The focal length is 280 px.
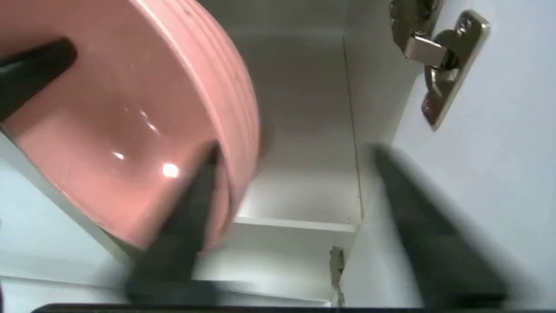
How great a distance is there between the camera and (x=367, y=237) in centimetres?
34.0

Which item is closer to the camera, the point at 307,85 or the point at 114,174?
the point at 114,174

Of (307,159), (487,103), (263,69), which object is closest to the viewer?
(487,103)

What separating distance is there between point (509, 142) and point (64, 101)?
21.7cm

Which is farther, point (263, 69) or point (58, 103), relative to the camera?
point (263, 69)

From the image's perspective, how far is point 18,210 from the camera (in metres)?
0.378

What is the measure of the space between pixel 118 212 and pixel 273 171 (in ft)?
0.865

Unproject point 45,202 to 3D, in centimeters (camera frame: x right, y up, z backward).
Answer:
(-29.2, -5.9, -35.5)

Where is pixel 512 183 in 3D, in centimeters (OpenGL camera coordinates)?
(9.5, -1.1, -11.4)

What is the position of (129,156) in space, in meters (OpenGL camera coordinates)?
(-0.091, 0.000, -0.173)

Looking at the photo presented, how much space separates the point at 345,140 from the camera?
44.5 cm

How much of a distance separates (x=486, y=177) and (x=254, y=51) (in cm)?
58.2

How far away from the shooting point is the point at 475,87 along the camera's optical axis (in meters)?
0.133

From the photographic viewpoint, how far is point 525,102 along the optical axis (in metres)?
0.108

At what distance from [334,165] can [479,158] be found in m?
0.283

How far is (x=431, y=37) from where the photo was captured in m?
0.162

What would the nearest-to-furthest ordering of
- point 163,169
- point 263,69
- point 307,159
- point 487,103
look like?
1. point 487,103
2. point 163,169
3. point 307,159
4. point 263,69

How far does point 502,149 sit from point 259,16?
2.092 ft

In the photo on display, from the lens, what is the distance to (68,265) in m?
0.519

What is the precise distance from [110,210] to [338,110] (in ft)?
1.310

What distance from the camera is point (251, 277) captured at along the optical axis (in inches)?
22.62

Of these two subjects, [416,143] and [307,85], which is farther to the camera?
[307,85]

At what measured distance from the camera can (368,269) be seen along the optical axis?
0.338 m
